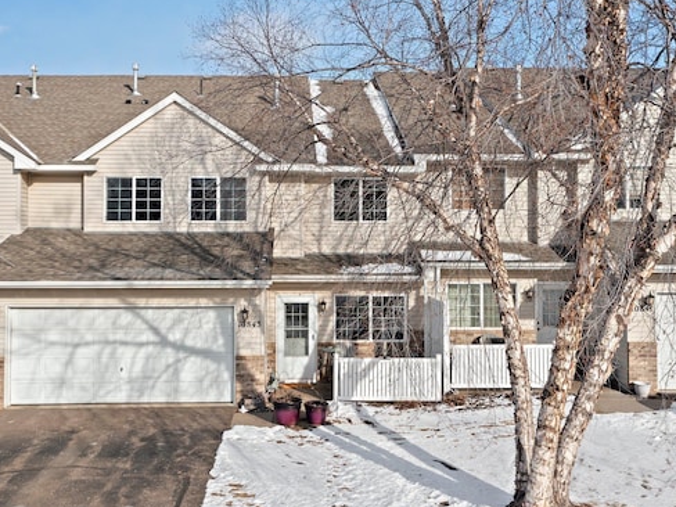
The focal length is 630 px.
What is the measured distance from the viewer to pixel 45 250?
14.4 meters

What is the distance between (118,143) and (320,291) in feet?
20.8

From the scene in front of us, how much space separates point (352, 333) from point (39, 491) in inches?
348

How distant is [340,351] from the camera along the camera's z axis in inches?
608

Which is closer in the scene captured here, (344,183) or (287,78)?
(287,78)

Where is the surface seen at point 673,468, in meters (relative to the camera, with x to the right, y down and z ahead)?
(5.02, 3.23, 9.83)

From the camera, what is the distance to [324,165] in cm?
1465

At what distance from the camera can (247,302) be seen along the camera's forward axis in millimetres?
13846

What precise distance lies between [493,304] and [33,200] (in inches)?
473

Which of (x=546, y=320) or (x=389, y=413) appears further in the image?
(x=546, y=320)

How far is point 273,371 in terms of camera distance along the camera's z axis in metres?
15.2

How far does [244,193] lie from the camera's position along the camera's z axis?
16.1m

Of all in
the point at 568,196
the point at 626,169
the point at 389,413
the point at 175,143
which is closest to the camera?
the point at 626,169

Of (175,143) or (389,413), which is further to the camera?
(175,143)

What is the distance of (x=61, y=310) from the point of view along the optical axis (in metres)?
13.5

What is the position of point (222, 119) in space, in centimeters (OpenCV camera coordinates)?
(-298, -344, 1617)

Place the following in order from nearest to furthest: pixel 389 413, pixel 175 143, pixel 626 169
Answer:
pixel 626 169 → pixel 389 413 → pixel 175 143

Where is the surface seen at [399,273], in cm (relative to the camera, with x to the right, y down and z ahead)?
(113, 37, 1183)

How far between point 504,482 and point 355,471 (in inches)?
85.1

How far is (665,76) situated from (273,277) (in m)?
9.62

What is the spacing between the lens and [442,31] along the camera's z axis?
7960mm

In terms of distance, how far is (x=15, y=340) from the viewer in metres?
13.4

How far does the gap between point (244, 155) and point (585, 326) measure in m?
9.82
